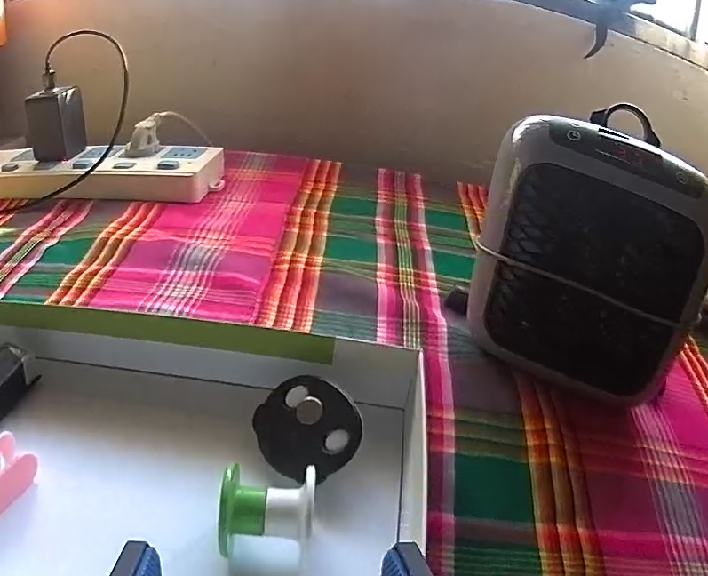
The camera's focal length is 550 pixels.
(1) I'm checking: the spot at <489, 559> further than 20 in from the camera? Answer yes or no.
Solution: No.
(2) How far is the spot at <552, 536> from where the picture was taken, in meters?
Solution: Maybe 0.196 m.
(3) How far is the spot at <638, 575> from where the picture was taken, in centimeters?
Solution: The spot at <638, 575> sits about 18.3 cm away.
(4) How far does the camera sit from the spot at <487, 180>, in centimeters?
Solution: Somewhere near 58.1 cm.
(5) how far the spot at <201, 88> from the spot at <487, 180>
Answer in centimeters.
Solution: Straight line: 32.4 cm.
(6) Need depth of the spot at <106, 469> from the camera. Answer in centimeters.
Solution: 19.4 cm, roughly.
